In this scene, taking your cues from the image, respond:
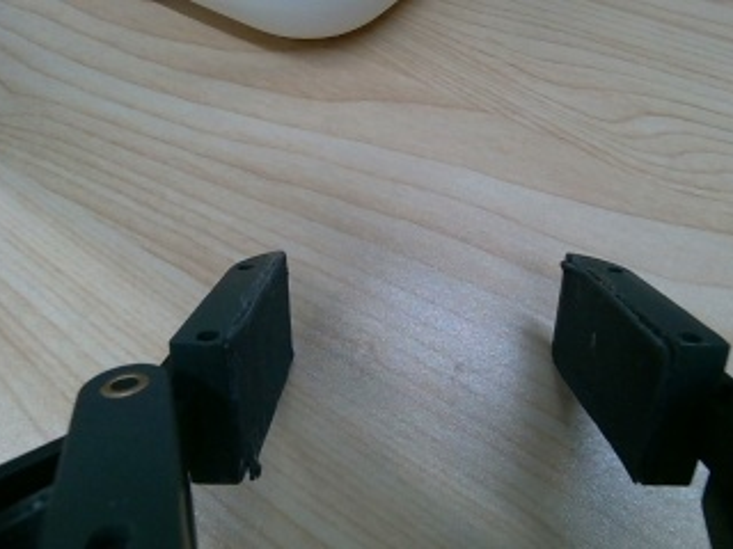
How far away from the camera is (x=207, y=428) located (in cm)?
6.3

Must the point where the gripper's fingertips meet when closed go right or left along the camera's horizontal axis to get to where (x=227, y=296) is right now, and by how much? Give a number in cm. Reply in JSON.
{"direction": "left", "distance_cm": 3.3}

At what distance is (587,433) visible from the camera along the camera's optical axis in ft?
0.318

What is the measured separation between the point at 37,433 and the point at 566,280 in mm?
106

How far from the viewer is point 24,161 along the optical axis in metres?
0.136

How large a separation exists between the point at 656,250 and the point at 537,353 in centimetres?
4.2

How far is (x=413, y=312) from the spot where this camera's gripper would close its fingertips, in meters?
0.003

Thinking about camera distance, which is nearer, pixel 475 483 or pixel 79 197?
pixel 475 483

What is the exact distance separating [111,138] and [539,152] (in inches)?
4.62

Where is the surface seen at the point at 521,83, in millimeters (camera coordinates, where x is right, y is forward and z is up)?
(46, 146, 57)

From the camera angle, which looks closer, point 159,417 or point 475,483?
point 159,417

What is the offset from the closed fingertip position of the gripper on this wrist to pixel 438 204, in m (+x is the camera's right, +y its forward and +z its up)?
(0.005, 0.013, 0.024)

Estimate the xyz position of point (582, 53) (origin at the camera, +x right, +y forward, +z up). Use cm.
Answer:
(6.8, 15.2, 6.9)

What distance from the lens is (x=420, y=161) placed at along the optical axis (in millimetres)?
132

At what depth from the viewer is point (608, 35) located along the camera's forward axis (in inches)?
6.15

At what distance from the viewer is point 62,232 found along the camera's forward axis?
124 mm

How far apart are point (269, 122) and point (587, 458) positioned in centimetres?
11.5

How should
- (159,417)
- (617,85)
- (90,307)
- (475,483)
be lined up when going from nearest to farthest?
(159,417) < (475,483) < (90,307) < (617,85)

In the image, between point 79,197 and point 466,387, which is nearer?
point 466,387

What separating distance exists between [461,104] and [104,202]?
100 millimetres

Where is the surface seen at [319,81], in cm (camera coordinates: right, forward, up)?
(-1.4, 14.8, 5.8)

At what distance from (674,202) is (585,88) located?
1.76 inches

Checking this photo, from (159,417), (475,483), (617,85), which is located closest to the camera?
(159,417)

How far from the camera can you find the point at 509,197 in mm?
126

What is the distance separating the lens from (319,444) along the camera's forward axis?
0.098 m

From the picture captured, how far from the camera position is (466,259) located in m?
0.117

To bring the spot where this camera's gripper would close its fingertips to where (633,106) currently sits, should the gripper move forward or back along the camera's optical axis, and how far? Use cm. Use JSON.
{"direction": "forward", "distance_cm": 2.8}
